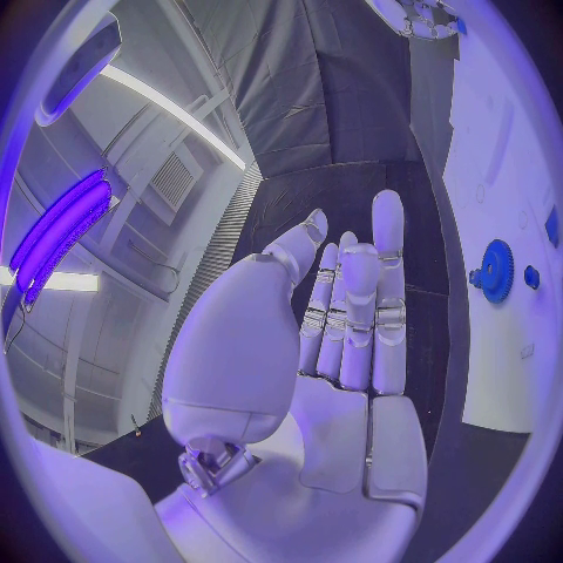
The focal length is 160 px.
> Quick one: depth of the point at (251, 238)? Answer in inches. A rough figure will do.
43
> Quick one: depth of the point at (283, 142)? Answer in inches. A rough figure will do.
42
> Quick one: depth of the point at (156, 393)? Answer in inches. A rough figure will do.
44
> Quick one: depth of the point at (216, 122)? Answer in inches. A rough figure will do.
73
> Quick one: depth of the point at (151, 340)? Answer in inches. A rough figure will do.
52
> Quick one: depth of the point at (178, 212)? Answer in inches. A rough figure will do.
62
